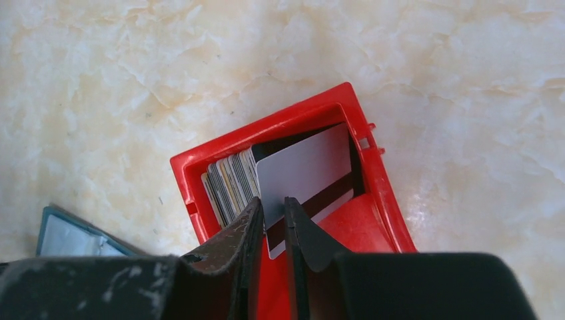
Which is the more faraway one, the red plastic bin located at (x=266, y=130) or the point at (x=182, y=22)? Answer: point at (x=182, y=22)
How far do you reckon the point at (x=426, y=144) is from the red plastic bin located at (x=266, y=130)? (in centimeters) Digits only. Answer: 12.8
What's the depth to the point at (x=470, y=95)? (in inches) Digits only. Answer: 8.2
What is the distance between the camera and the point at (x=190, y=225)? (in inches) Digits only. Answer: 10.6
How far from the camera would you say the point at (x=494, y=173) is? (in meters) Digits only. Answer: 0.207
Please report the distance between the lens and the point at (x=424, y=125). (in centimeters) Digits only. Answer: 21.6
